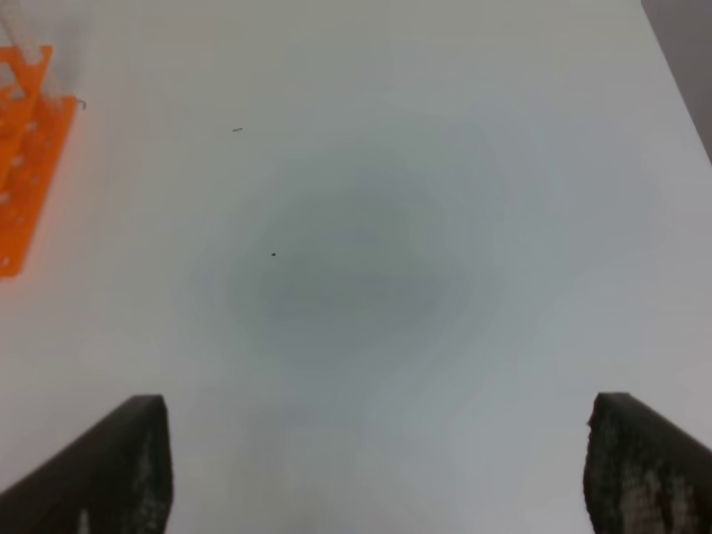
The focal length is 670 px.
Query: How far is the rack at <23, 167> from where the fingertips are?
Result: 42.6 cm
